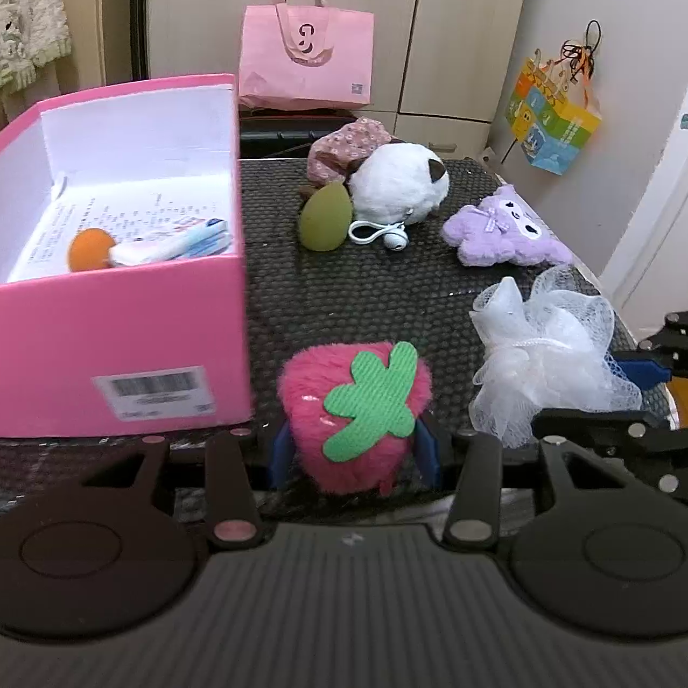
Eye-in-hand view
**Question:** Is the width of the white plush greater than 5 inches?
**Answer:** no

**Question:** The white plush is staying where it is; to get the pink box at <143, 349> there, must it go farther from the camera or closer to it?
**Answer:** farther

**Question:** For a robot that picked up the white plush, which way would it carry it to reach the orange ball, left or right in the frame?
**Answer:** left

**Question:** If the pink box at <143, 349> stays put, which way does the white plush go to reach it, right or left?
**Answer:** left

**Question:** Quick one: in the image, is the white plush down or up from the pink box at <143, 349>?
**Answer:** up

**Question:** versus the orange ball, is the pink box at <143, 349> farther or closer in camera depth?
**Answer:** closer

